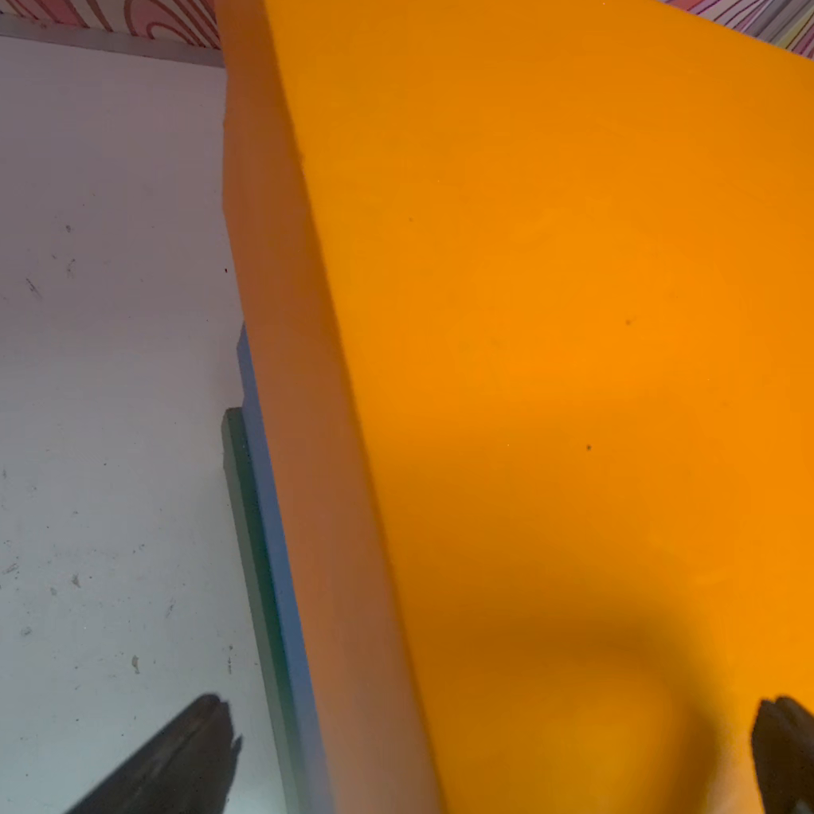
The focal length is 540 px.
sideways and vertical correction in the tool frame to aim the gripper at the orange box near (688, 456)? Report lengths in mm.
Move 45 millimetres right and 28 millimetres up.
